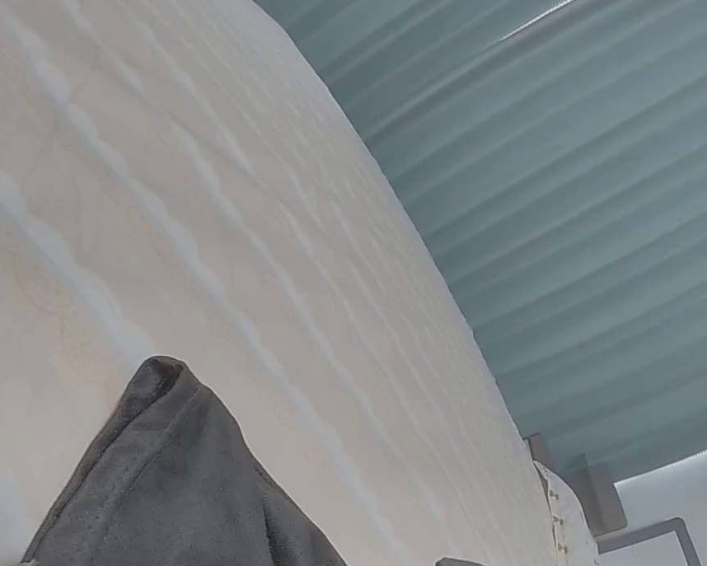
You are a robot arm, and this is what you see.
viewer distance to the spot at pixel (460, 395) (m) ... 0.67
the spot at pixel (241, 7) observed depth (m) ... 0.77
the spot at pixel (484, 284) z-depth (m) ... 1.49
line length the spot at pixel (10, 148) to the spot at pixel (484, 284) (m) ... 1.48
